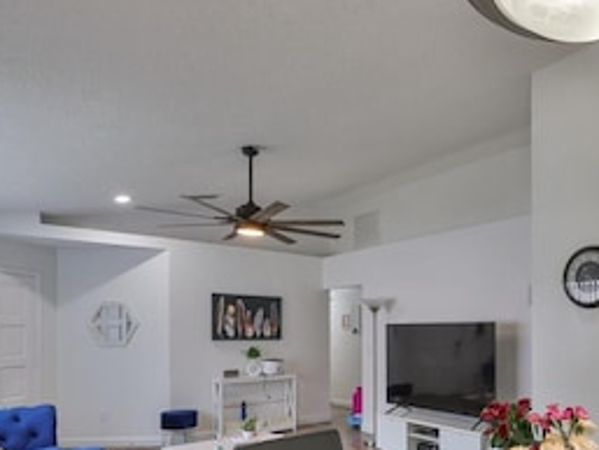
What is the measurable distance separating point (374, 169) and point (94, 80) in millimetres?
2423

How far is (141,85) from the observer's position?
12.2ft

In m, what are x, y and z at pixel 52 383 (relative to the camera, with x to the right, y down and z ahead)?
(-2.81, 2.05, 7.59)

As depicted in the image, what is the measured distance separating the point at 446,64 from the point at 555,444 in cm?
259

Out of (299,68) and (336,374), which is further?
(336,374)

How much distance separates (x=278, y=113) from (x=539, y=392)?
259 cm

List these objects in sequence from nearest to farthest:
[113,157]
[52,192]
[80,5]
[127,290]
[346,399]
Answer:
[80,5] → [113,157] → [52,192] → [127,290] → [346,399]

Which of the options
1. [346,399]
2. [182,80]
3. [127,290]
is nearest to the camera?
[182,80]

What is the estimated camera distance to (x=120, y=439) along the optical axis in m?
7.21

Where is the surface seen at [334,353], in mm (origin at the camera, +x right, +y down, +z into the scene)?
(722, 2400, 9822)

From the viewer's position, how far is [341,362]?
9731 millimetres

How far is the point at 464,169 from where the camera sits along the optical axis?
17.5ft

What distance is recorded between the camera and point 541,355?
9.40 ft

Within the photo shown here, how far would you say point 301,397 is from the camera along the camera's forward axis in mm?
7659

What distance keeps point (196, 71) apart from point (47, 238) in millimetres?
4481

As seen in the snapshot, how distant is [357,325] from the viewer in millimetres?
8775

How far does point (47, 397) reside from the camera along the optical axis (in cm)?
754

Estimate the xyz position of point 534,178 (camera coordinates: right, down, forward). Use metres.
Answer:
(1.47, -0.30, 3.10)

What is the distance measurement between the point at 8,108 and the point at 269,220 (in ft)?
5.80

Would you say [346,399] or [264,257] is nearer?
[264,257]

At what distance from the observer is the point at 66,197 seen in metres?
6.59

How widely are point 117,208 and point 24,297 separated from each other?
161 centimetres

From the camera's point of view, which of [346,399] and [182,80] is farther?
[346,399]
